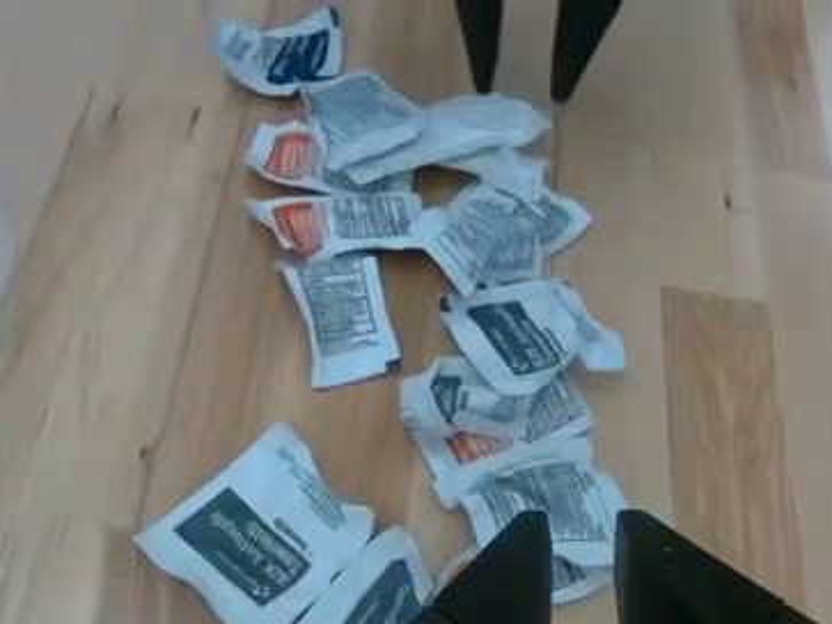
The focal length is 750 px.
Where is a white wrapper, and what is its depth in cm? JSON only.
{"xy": [262, 537], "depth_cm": 21.3}
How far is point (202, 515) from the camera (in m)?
0.213
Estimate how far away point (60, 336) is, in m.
0.229
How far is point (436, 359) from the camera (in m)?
0.251
